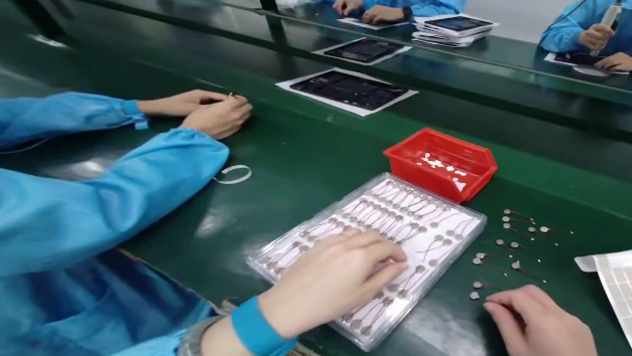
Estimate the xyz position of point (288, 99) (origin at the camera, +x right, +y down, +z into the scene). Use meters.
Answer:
(-0.049, -0.228, 0.756)

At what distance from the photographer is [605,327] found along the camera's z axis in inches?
9.57

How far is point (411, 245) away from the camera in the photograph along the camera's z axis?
1.126ft

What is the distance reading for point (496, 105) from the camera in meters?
0.623

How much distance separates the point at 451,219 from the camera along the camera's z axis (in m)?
0.356

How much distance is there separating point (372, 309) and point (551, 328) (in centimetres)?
16.1

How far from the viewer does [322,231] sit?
1.283 ft

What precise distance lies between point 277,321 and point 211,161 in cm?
38.6

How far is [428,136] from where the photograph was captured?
0.479 m

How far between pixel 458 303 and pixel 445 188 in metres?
0.184

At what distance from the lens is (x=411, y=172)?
0.424 m

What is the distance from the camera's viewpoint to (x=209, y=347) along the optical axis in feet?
0.812

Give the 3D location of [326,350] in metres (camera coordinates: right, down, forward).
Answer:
(0.012, 0.220, 0.323)

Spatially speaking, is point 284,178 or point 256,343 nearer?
point 256,343

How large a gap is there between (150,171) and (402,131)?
0.392 metres

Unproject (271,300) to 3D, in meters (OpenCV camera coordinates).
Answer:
(-0.027, 0.116, 0.256)

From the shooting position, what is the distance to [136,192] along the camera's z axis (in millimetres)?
480

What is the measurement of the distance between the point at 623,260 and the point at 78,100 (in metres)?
0.877

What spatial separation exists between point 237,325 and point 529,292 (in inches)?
9.20
